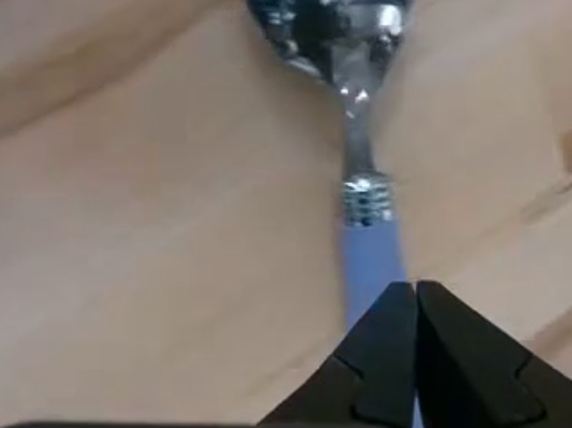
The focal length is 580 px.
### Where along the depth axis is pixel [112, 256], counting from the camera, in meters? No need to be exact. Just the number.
0.12

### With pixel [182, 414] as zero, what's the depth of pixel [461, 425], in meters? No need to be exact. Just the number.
-0.06

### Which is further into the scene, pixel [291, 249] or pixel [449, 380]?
pixel [291, 249]

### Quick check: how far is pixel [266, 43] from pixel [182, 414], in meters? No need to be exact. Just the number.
0.08

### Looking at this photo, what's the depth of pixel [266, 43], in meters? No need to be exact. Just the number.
0.11

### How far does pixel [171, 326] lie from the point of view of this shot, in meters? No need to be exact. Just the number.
0.13

